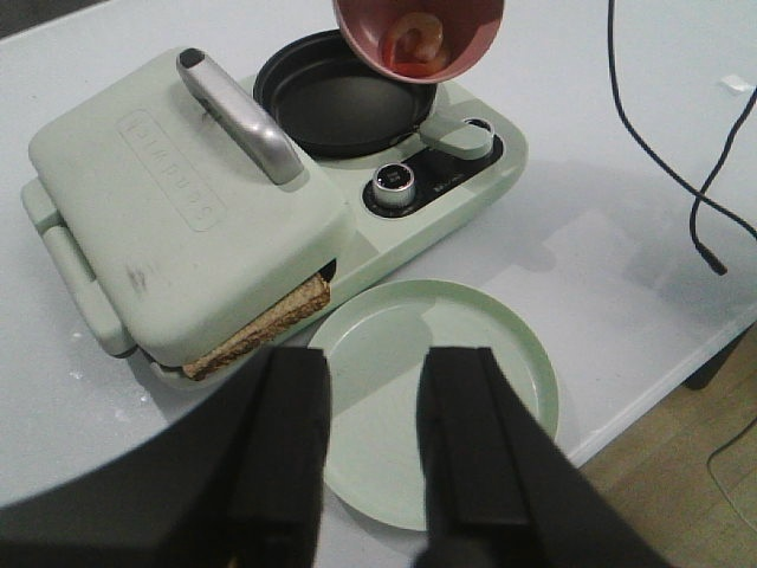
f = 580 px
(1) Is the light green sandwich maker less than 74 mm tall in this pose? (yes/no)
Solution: No.
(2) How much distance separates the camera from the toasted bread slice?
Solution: 397 mm.
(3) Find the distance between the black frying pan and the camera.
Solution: 550 mm.
